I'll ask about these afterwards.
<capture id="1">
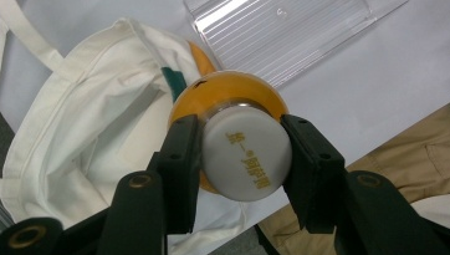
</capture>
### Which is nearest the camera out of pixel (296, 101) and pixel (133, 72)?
Pixel (133, 72)

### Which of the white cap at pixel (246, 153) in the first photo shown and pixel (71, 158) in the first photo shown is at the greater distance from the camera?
Pixel (71, 158) in the first photo shown

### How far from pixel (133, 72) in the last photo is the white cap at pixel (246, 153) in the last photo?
~26.5 centimetres

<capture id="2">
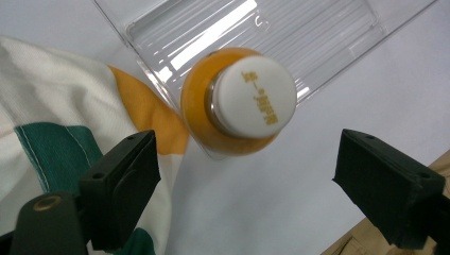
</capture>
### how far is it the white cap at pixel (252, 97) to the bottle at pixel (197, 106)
~3.6 centimetres

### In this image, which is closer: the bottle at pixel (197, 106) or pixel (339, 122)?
The bottle at pixel (197, 106)

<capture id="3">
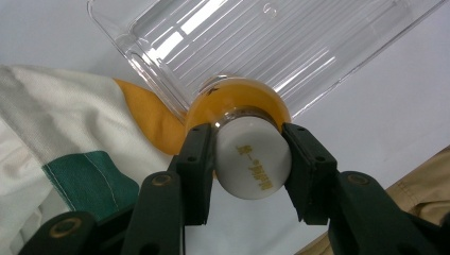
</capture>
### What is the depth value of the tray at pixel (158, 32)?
~22.7 centimetres

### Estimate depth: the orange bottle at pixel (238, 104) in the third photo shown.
~11.2 centimetres

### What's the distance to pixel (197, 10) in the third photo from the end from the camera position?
~38.6 centimetres

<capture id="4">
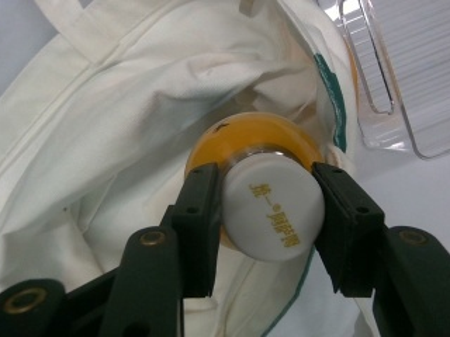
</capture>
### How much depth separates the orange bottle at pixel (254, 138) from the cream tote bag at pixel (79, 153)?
~6.0 centimetres

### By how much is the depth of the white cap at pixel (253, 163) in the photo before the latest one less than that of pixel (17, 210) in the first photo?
26.4 centimetres

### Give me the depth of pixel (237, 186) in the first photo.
~9.2 centimetres

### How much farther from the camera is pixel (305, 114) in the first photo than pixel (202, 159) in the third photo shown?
35.5 centimetres

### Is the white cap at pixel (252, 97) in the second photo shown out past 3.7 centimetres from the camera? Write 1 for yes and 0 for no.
1

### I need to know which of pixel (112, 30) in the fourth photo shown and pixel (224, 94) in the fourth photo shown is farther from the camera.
Pixel (112, 30) in the fourth photo shown

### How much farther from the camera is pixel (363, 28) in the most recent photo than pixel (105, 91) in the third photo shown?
8.6 centimetres

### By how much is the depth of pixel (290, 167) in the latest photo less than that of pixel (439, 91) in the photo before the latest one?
18.3 centimetres

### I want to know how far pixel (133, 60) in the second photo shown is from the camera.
~23.1 centimetres

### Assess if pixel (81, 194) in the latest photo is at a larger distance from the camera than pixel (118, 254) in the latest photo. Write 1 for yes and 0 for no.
0

